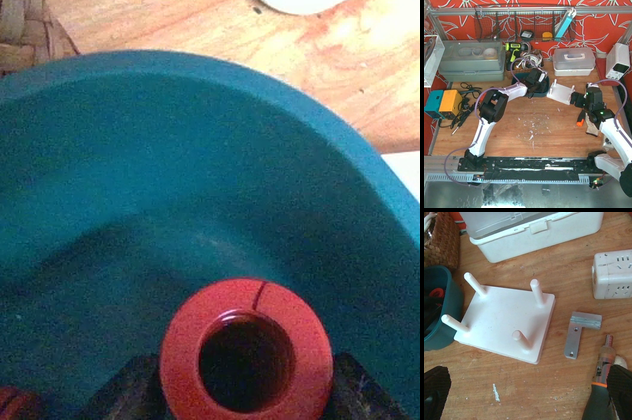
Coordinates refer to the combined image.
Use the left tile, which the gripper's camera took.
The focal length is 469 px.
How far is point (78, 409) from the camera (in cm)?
11.8
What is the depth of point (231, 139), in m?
0.10
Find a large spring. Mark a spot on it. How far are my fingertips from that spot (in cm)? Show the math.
Where the fingertips would meet: at (238, 374), depth ~ 9.5 cm
Large spring: at (247, 303), depth ~ 8.4 cm
Forward = object depth - fingertip depth = 8.4 - 9.5 = -1.1 cm
Right of the fingertips ~ 0.1 cm
Down from the fingertips ~ -1.7 cm
Total distance = sqrt(forward**2 + right**2 + down**2) = sqrt((-1.1)**2 + 0.1**2 + (-1.7)**2) = 2.0 cm
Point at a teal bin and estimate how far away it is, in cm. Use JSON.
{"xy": [84, 181], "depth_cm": 10.4}
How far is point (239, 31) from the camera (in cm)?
17.5
